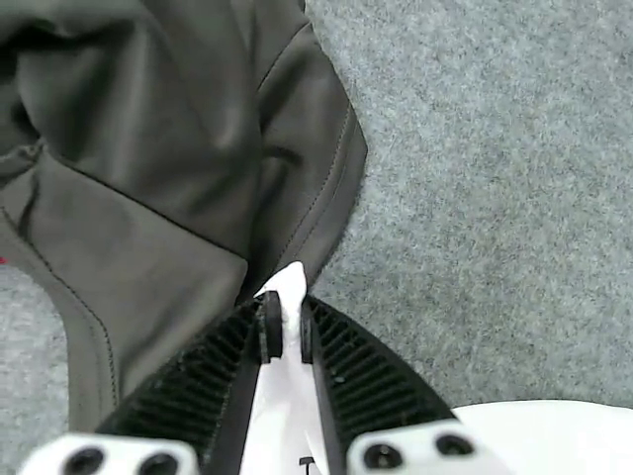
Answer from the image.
Question: Looking at this photo, what's the depth of the dark shirt @ (x=169, y=148), in cm? Format: JSON
Answer: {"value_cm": 13.2}

Question: At what distance from the camera does pixel (x=315, y=69) appear, in cm? Format: JSON
Answer: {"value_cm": 18.8}

Question: Pixel (x=450, y=325) is how far from the camera, in cm? Format: JSON
Answer: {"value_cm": 21.0}

Question: How much deeper does pixel (x=479, y=170) sit in the image than pixel (x=322, y=84), in cm? Format: JSON
Answer: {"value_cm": 3.1}

Question: Is the separation between pixel (x=605, y=354) and the camera under 28 cm? Format: JSON
Answer: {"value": true}

Question: What's the z-distance of pixel (x=433, y=421) from the camera, in cm? Format: JSON
Answer: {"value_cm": 8.0}

Question: What's the length of the vector from pixel (x=479, y=170) to the dark shirt @ (x=169, y=148), in cm? Format: JSON
Answer: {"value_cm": 15.4}

